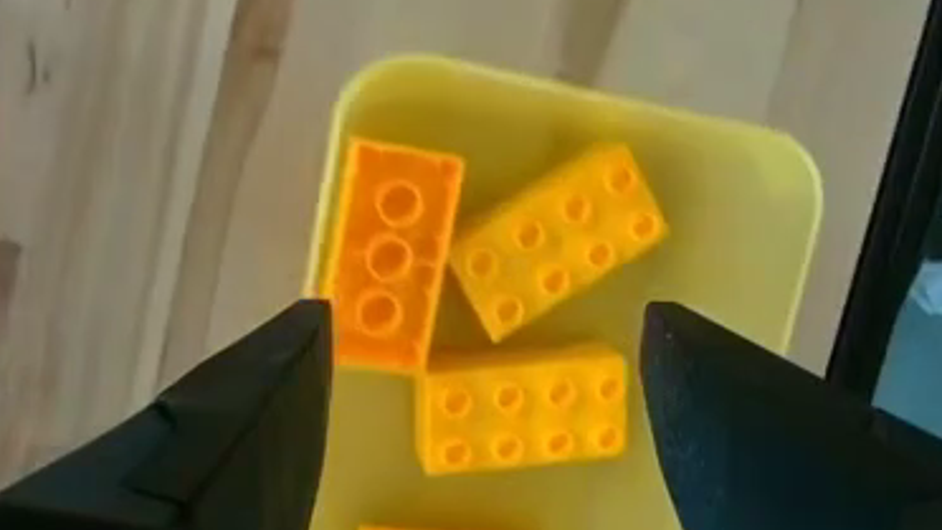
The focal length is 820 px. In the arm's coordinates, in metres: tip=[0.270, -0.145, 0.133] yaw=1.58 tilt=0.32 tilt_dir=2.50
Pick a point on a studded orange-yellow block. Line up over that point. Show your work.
Studded orange-yellow block: at (401, 181)
Spot straight below the gripper: (379, 228)
Gap right in the image ≈ 0.006 m
Gap up in the image ≈ 0.013 m
Image right, in the arm's axes = (cos(yaw), sin(yaw)) = (cos(1.58), sin(1.58)) = (-0.009, 1.000)
Image up, in the arm's axes = (-sin(yaw), cos(yaw)) = (-1.000, -0.009)
Move = gap right · image right + gap up · image up = 0.006 · (-0.009, 1.000) + 0.013 · (-1.000, -0.009) = (-0.013, 0.006) m
Goal = tip + move = (0.270, -0.145) + (-0.013, 0.006) = (0.257, -0.139) m
Length of the move = √((-0.013)² + 0.006²) = 0.014 m
Lined up before the move (within 0.02 m)? 0.014 < 0.02, so yes
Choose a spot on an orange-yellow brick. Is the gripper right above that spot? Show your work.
Orange-yellow brick: at (512, 409)
Spot straight below the gripper: (379, 228)
Gap right in the image ≈ 0.040 m
Gap up in the image ≈ -0.057 m
Image right, in the arm's axes = (cos(yaw), sin(yaw)) = (cos(1.58), sin(1.58)) = (-0.009, 1.000)
Image up, in the arm's axes = (-sin(yaw), cos(yaw)) = (-1.000, -0.009)
Move = gap right · image right + gap up · image up = 0.040 · (-0.009, 1.000) + (-0.057) · (-1.000, -0.009) = (0.057, 0.041) m
Goal = tip + move = (0.270, -0.145) + (0.057, 0.041) = (0.327, -0.104) m
Length of the move = √(0.057² + 0.041²) = 0.070 m
Lined up (within 0.02 m)? 0.070 ≥ 0.02, so no
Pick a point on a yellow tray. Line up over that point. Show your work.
Yellow tray: at (733, 176)
Spot straight below the gripper: (379, 228)
Gap right in the image ≈ 0.103 m
Gap up in the image ≈ 0.013 m
Image right, in the arm's axes = (cos(yaw), sin(yaw)) = (cos(1.58), sin(1.58)) = (-0.009, 1.000)
Image up, in the arm's axes = (-sin(yaw), cos(yaw)) = (-1.000, -0.009)
Move = gap right · image right + gap up · image up = 0.103 · (-0.009, 1.000) + 0.013 · (-1.000, -0.009) = (-0.014, 0.103) m
Goal = tip + move = (0.270, -0.145) + (-0.014, 0.103) = (0.256, -0.042) m
Length of the move = √((-0.014)² + 0.103²) = 0.104 m
Lined up before the move (within 0.02 m)? 0.104 ≥ 0.02, so no
